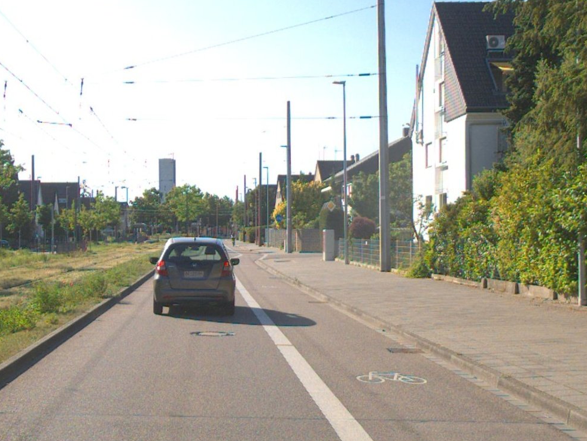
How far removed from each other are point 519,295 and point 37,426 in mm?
17164

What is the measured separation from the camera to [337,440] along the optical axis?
7437 mm

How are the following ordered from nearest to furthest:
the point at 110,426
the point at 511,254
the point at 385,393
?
the point at 110,426
the point at 385,393
the point at 511,254

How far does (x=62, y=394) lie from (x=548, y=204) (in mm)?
12638

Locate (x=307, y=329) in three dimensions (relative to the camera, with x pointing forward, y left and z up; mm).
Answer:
(16731, -236, -1798)

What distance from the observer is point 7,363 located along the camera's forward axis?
10.5m

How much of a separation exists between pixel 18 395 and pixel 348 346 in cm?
614

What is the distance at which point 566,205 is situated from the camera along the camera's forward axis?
1814 cm

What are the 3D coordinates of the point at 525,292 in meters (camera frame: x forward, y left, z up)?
(23.42, -5.49, -1.62)

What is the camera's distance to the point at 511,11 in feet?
67.1

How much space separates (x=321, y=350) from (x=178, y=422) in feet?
19.2

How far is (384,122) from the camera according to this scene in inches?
1529

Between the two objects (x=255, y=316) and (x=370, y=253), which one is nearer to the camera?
(x=255, y=316)

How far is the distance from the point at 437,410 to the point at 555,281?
12.7 meters

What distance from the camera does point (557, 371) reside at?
10648 millimetres

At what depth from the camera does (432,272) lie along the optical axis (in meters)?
33.1

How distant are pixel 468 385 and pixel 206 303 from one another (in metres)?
8.77

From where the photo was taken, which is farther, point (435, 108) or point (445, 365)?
point (435, 108)

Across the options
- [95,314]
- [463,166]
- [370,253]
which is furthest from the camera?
[463,166]

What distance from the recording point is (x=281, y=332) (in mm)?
16125

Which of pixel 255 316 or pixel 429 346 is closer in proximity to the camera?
pixel 429 346

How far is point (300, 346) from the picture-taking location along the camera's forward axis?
556 inches

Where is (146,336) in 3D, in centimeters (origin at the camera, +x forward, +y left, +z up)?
(1494, 229, -172)
